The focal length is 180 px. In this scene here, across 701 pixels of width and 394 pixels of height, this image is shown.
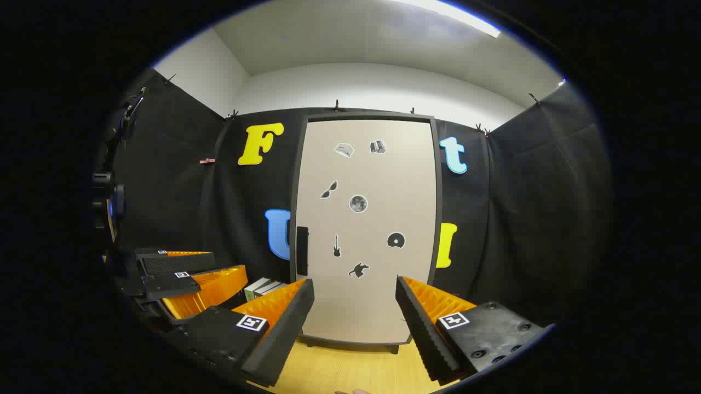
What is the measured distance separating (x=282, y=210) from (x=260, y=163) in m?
0.355

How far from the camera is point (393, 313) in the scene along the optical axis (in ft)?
1.242

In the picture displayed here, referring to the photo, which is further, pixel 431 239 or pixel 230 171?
pixel 230 171

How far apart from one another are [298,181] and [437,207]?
0.365 m

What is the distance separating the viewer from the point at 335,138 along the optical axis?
45.9 centimetres

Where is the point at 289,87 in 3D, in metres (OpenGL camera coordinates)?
(-0.520, 1.085, -1.109)

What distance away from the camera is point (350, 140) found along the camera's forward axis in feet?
1.486

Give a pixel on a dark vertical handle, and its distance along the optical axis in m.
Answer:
(302, 250), 0.425 m

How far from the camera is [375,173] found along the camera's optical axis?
43.2 centimetres

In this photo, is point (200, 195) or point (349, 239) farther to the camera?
point (200, 195)

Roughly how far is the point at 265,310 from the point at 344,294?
1.250ft

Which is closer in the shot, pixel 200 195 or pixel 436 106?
pixel 200 195

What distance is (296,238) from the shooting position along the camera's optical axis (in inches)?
17.18

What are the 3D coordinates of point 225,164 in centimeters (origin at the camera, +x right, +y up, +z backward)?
(-81.9, 26.9, -90.5)

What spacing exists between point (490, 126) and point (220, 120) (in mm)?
2277

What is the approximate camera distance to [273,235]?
2.866ft

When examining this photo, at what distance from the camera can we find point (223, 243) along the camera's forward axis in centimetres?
85.6

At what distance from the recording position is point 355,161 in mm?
443

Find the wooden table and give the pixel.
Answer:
(350, 366)
